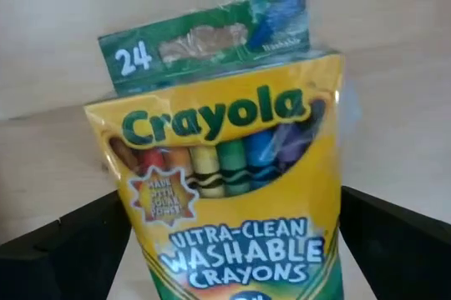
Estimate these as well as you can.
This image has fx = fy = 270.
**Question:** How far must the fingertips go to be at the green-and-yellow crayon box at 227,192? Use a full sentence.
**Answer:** The Euclidean distance from the gripper fingertips to the green-and-yellow crayon box at 227,192 is 1.1 inches.

